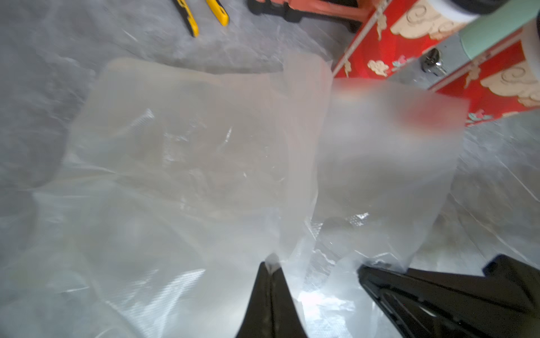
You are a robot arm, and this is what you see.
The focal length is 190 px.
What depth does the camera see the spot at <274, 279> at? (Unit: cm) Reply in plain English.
Approximately 8.1 cm.
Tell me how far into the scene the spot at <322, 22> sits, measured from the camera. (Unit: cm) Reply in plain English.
Somewhere near 32.2 cm.
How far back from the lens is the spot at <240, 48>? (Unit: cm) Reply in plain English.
27.9 cm from the camera.
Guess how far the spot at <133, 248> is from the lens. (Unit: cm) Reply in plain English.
Close to 20.5 cm.
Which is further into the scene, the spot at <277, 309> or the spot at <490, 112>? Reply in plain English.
The spot at <490, 112> is the farther one.
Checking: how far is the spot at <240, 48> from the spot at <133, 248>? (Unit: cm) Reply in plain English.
It's about 27.6 cm.
